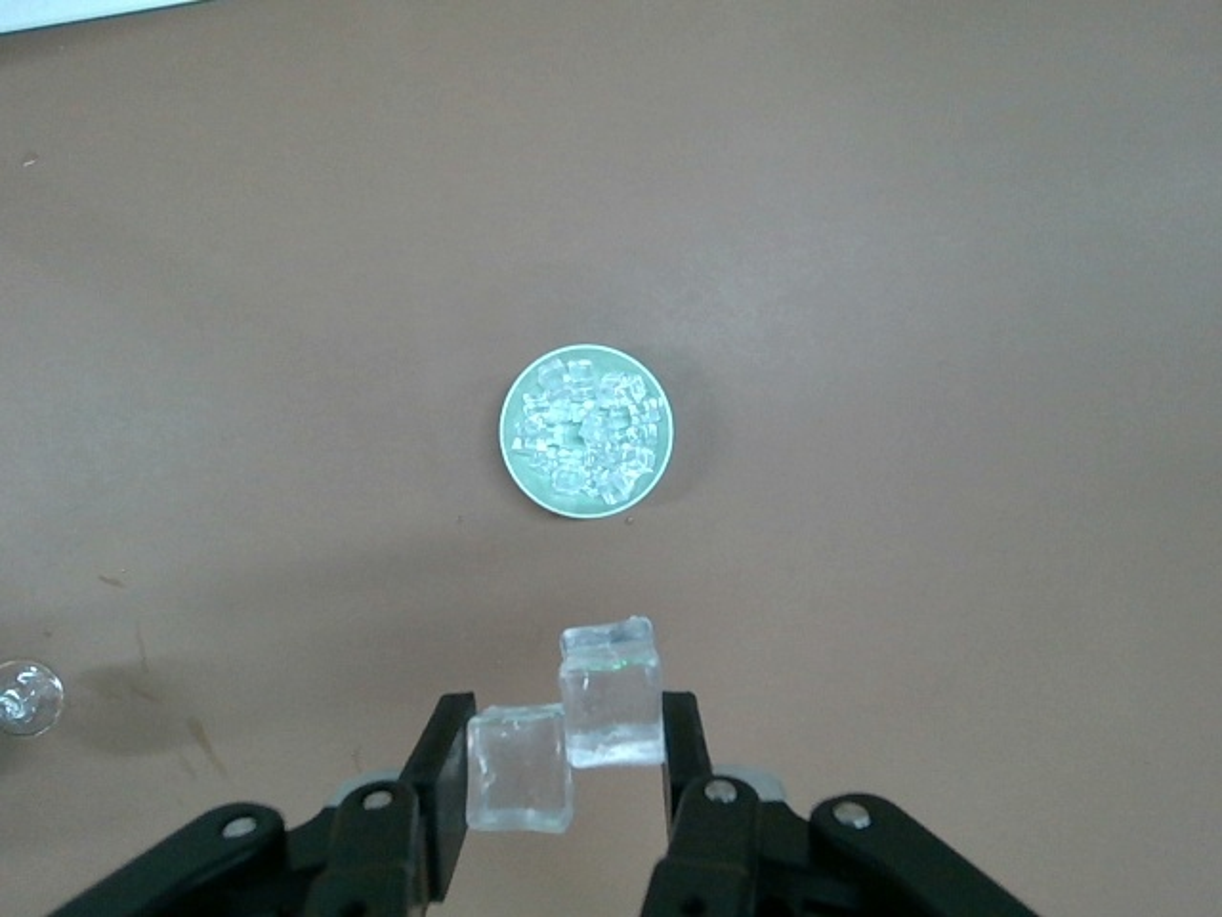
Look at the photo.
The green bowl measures 14 cm across.
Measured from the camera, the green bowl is 59 cm away.
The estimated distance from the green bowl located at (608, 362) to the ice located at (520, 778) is 45 cm.
